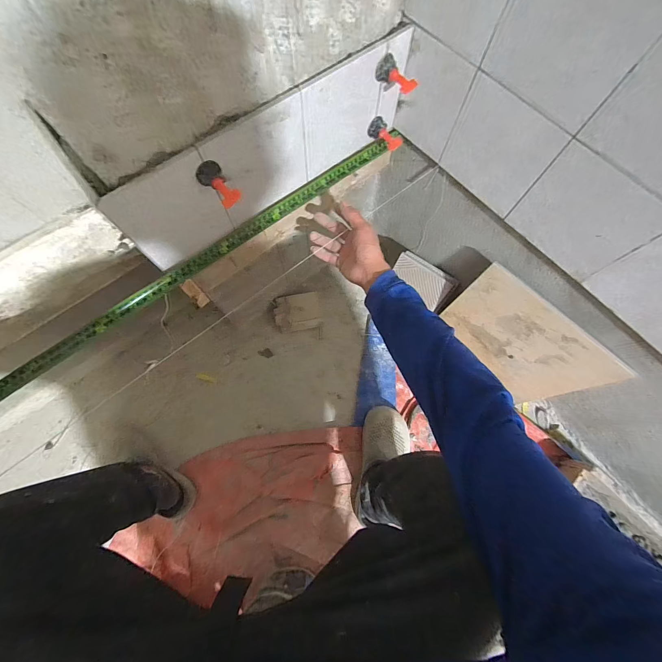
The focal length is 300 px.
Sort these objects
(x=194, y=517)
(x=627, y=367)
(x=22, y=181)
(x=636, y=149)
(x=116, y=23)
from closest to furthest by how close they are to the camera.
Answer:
(x=116, y=23) < (x=636, y=149) < (x=22, y=181) < (x=627, y=367) < (x=194, y=517)

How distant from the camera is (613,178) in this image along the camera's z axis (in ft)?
1.144

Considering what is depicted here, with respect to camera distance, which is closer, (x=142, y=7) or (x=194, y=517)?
(x=142, y=7)

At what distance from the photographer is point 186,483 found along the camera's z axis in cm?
69.5

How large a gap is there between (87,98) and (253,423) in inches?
26.60

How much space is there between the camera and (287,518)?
0.687 m

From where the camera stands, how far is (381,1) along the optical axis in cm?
38.2

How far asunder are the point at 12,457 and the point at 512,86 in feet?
4.107

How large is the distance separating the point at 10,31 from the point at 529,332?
76.8cm

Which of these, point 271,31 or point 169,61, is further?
point 271,31

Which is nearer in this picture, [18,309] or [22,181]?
[22,181]

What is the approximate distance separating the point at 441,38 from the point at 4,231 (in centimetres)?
68.8

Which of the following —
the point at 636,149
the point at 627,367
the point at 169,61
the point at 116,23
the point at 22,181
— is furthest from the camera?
the point at 627,367

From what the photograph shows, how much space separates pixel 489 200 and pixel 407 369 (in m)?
0.329

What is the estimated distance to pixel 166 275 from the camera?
44.0 cm

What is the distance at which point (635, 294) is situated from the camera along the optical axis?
0.413m

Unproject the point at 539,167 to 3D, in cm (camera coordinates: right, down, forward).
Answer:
(28.3, -22.2, 40.6)

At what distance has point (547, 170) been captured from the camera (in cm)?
40.0

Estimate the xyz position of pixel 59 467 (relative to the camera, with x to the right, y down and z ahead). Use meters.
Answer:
(-0.670, 0.338, 0.739)

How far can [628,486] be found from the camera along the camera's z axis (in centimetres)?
68.2

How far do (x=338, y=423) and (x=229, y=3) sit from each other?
2.381 ft

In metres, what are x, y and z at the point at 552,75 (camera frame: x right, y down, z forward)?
(0.247, -0.285, 0.334)

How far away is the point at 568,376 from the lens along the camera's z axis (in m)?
0.611
